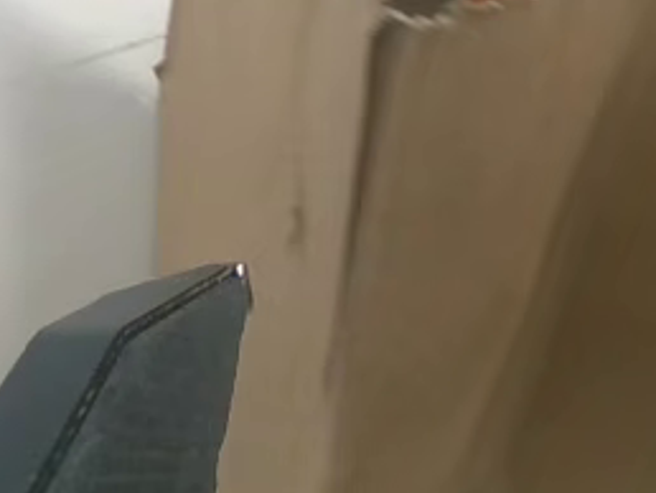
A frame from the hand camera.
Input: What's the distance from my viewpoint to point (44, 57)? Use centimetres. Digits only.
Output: 33.3
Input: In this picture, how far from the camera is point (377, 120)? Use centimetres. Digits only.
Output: 10.2
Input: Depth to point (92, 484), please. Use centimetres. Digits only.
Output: 6.9
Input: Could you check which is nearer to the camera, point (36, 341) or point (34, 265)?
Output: point (36, 341)
